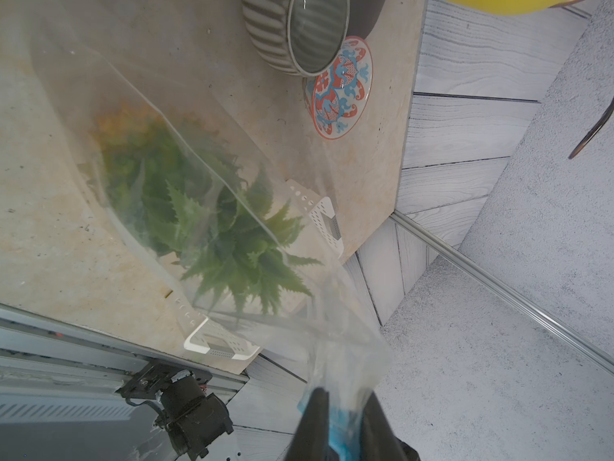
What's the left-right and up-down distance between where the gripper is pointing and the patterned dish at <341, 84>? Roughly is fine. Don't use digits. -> right: one centimetre, up: eleven centimetres
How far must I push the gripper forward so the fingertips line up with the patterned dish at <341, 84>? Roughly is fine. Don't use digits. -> thirty-seven centimetres
